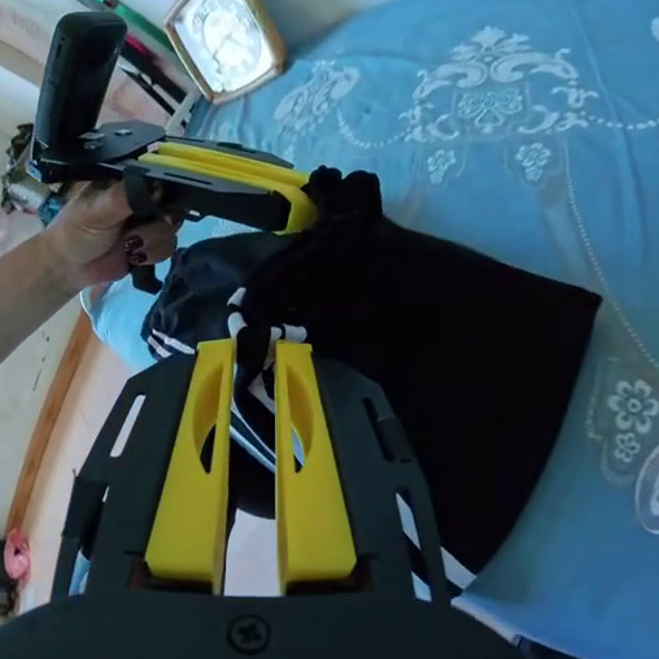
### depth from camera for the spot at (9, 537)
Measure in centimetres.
about 219.6 centimetres

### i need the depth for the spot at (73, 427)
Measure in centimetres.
about 236.7 centimetres

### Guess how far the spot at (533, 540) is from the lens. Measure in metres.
about 0.226 metres

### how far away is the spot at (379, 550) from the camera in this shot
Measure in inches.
about 2.4 inches

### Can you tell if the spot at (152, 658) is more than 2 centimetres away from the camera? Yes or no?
yes

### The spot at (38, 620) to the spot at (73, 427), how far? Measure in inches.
about 124.1 inches

